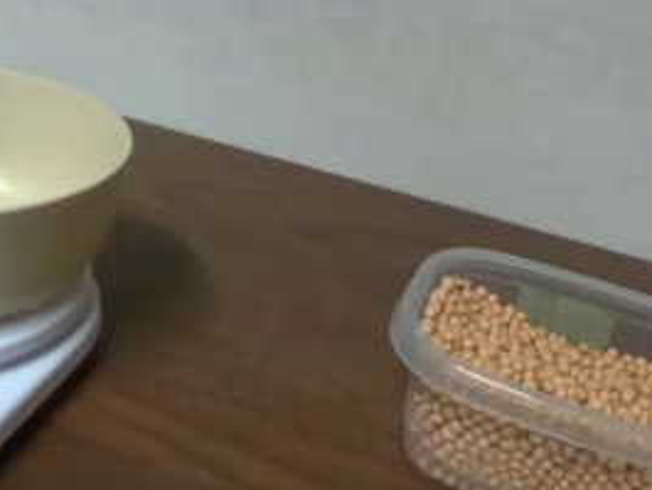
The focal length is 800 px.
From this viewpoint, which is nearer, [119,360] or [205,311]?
[119,360]

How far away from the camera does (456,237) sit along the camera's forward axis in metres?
0.578

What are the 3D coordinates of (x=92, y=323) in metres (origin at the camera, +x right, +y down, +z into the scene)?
(-0.110, 0.037, 0.376)

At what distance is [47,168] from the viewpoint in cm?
40.5

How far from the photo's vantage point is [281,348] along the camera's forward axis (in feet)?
1.385

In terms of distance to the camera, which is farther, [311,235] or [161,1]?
[161,1]

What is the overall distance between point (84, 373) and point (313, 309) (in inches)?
5.46

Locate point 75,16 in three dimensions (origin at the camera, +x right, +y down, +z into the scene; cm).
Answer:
(-19.9, -18.1, 63.9)

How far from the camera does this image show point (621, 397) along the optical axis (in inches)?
13.90

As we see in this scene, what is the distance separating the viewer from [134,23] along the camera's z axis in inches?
24.77

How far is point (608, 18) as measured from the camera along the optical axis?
0.543 m

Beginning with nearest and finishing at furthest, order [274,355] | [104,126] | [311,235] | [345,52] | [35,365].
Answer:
1. [35,365]
2. [104,126]
3. [274,355]
4. [311,235]
5. [345,52]

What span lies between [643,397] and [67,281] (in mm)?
264

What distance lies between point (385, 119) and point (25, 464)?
1.254ft

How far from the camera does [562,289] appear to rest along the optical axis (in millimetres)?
392

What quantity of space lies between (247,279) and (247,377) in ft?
0.307

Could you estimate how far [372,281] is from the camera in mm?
499

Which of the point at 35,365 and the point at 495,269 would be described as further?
the point at 495,269

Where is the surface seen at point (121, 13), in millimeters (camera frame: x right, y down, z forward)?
(-159, -180, 628)

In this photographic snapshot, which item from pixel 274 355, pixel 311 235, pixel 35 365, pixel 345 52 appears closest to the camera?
pixel 35 365

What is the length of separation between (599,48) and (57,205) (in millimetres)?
399

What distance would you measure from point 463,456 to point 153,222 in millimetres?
271

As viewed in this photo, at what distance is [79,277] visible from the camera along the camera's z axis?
37.0cm
